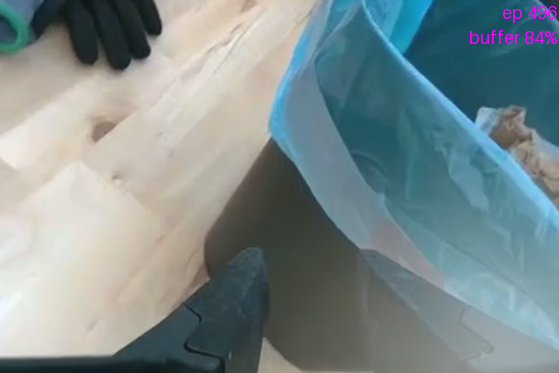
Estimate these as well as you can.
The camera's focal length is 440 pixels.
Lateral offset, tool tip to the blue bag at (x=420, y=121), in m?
Right 0.040 m.
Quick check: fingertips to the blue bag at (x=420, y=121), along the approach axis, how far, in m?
0.053 m.
